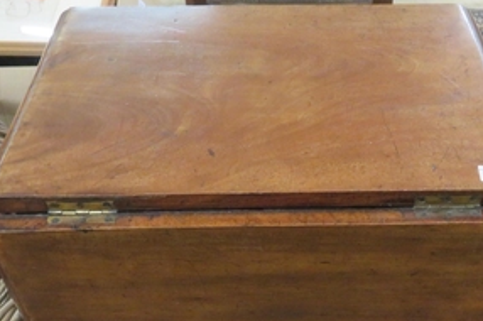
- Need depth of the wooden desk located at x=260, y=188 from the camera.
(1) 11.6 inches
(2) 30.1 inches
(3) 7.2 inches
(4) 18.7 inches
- (2)
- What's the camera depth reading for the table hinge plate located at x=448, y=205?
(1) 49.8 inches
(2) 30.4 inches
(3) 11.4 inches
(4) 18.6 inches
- (2)
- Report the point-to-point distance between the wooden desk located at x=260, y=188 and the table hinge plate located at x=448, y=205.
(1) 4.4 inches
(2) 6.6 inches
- (2)
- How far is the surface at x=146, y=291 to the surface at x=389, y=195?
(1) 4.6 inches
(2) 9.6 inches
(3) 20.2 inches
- (2)
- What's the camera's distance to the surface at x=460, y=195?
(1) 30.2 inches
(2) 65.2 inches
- (1)
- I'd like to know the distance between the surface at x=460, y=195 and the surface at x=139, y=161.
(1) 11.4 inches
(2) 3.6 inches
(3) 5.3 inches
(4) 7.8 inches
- (1)
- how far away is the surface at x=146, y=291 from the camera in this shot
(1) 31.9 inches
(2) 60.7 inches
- (1)
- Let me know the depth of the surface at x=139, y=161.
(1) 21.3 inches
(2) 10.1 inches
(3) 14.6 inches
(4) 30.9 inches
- (4)
